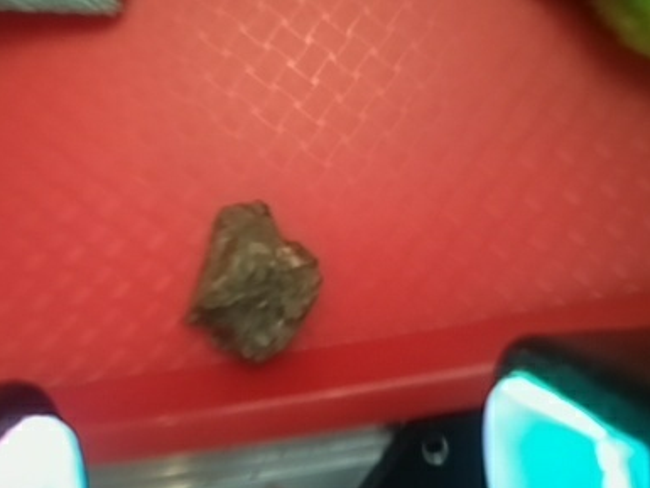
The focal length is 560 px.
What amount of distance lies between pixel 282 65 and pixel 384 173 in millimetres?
41

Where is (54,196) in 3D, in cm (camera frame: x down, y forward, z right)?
(-1.3, 15.0, -7.5)

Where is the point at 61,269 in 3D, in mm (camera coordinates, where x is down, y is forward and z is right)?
(7, 150, -73)

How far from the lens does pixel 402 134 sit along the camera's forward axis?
0.511ft

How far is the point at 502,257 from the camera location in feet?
0.52

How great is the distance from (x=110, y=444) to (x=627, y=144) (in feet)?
0.54

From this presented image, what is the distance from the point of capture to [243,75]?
15.3 centimetres

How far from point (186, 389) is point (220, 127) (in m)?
0.07

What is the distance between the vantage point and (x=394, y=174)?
0.16m

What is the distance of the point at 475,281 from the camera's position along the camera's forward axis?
158 mm

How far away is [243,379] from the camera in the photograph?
14.9cm

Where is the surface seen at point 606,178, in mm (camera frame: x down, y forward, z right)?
(-19, 160, 81)

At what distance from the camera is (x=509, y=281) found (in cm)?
15.9

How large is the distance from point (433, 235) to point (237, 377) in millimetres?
66

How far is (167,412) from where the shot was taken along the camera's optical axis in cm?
14.3

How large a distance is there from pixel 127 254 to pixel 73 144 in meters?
0.03

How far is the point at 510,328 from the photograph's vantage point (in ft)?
0.51

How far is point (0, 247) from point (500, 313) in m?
0.14
